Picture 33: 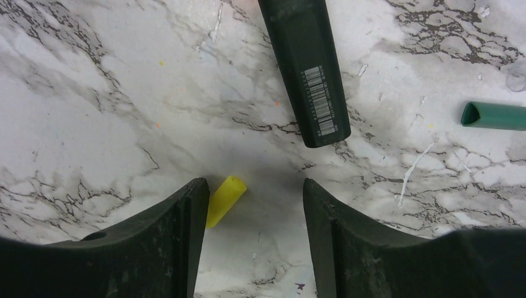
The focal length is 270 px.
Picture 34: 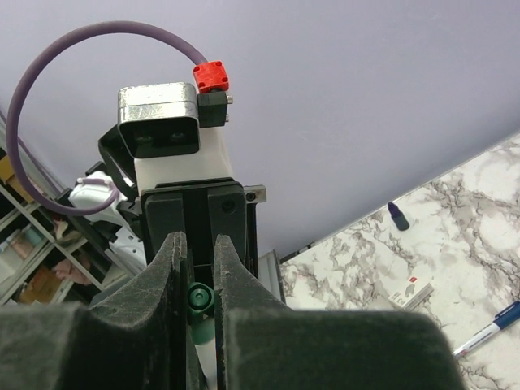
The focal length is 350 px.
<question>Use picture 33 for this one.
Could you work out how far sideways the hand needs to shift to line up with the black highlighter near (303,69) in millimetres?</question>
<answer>right: 23mm</answer>
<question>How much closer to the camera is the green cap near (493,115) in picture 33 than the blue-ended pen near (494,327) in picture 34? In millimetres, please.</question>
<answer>274mm</answer>
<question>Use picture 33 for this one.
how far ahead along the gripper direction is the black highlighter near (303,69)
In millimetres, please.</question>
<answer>23mm</answer>
